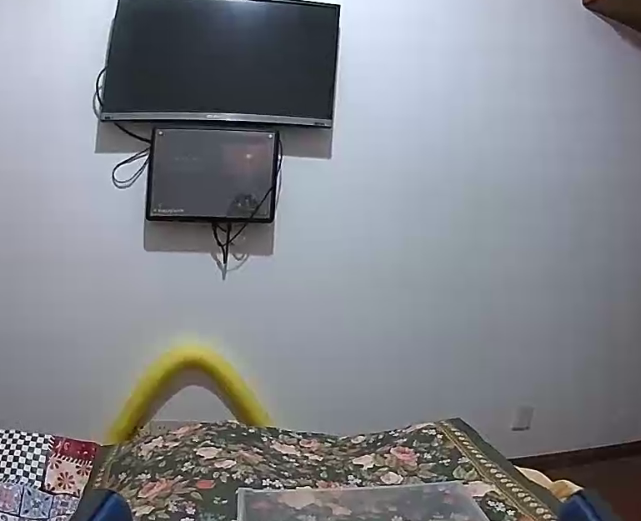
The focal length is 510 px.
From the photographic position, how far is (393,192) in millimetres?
1714

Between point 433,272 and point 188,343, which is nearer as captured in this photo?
point 188,343

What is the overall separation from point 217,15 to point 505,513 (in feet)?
5.11

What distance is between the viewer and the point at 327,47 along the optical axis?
61.88 inches

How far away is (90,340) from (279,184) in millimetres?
793

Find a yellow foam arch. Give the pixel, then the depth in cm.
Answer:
(189, 359), 159.2 cm

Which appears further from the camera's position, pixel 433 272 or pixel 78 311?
pixel 433 272

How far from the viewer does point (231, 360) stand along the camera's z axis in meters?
1.64

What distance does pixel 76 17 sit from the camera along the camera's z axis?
1.47 meters

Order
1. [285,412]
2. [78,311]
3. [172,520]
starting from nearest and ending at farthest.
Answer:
[172,520] → [78,311] → [285,412]

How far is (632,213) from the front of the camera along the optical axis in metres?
1.94

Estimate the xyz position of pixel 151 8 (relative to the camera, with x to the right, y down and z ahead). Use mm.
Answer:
(-540, -826, 1448)

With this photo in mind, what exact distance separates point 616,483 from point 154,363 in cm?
193.6

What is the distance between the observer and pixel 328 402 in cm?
172.0

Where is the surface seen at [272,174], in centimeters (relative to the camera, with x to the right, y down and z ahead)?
(-14.5, -26.5, 155.3)

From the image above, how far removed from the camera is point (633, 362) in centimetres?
200.7

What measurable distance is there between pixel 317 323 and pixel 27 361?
1002mm

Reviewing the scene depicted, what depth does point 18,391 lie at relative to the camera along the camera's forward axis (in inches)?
58.67
